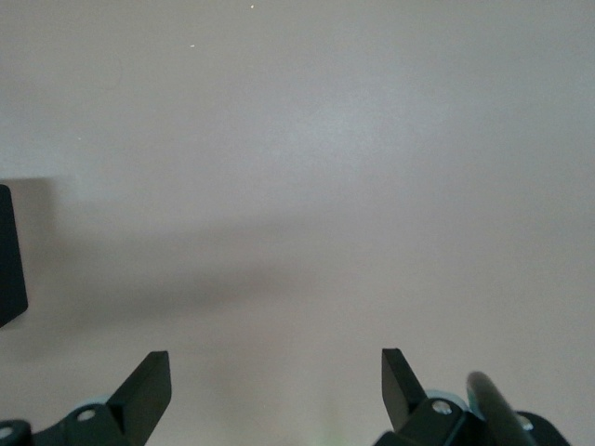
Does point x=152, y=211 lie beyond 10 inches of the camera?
yes
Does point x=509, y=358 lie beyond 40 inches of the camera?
no
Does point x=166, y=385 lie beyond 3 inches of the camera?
yes
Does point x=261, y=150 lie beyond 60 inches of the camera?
no
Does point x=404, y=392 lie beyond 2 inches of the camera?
yes
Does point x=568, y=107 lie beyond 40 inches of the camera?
no
